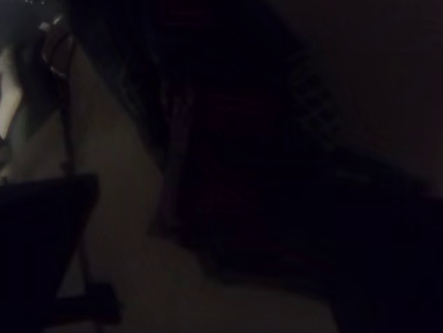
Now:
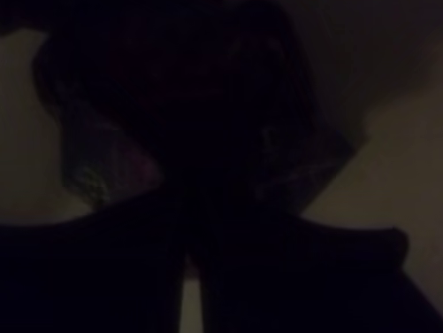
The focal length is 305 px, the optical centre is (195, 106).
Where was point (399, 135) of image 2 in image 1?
out of view
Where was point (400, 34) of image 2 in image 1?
out of view
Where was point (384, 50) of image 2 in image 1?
out of view
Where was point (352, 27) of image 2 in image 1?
out of view
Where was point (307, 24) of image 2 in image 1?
out of view
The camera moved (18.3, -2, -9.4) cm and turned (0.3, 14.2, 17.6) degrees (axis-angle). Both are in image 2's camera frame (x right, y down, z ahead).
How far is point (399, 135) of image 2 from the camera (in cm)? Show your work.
Match in image 1: out of view, so can't triangulate
Estimated depth ≈ 14.8 cm
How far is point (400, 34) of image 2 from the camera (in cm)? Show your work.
Match in image 1: out of view, so can't triangulate
Estimated depth ≈ 15.0 cm
